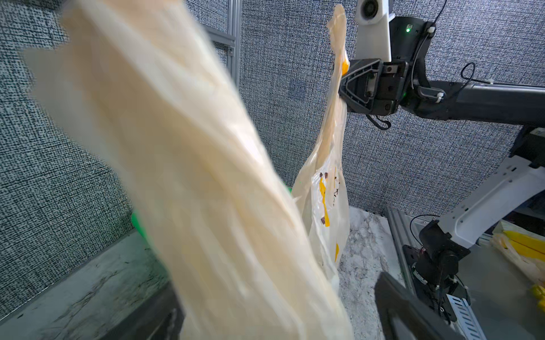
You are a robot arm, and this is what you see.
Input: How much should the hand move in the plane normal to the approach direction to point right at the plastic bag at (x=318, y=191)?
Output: The alignment correction needed for the plastic bag at (x=318, y=191) in the end effector's frame is 4.5 centimetres right and 2.5 centimetres down.
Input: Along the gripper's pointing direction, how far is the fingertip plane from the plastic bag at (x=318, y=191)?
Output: To be level with the plastic bag at (x=318, y=191), the gripper must still advance 11.8 centimetres.
